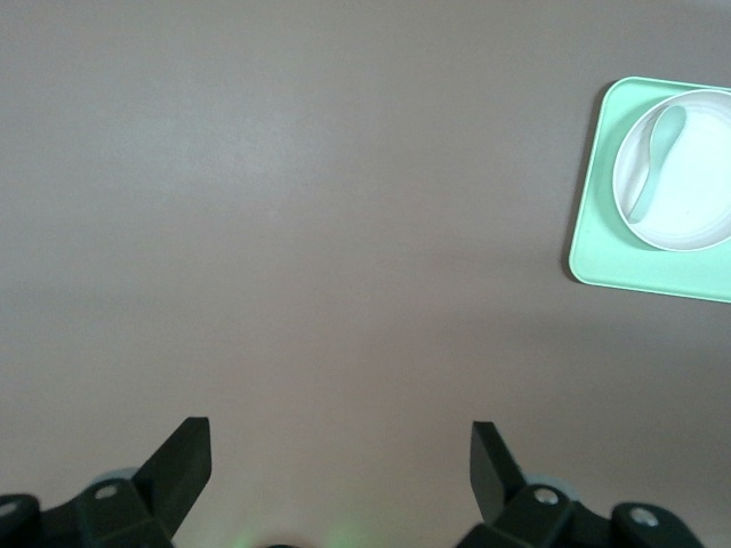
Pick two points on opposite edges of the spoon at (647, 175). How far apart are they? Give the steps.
Physical size ≈ 15.1 cm
Opposite edges: (628, 222), (677, 105)
Apparent size = √((677 − 628)² + (222 − 105)²) = 127 px
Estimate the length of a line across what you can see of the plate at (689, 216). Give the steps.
Physical size ≈ 19.1 cm
Opposite edges: (672, 97), (672, 250)
Apparent size = 250 − 97 = 153 px
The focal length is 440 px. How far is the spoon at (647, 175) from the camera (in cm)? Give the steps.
Distance = focal length × physical size ÷ apparent size = 440 × 15.1 ÷ 127 = 52.3 cm
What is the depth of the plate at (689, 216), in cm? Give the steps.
Distance = focal length × physical size ÷ apparent size = 440 × 19.1 ÷ 153 = 54.9 cm
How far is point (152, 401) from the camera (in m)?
0.66
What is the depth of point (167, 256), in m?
0.61
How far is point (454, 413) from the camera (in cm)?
64.4
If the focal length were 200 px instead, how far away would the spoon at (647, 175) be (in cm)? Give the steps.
Distance = focal length × physical size ÷ apparent size = 200 × 15.1 ÷ 127 = 23.8 cm
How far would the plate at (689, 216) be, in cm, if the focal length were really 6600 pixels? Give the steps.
Distance = focal length × physical size ÷ apparent size = 6600 × 19.1 ÷ 153 = 823.9 cm
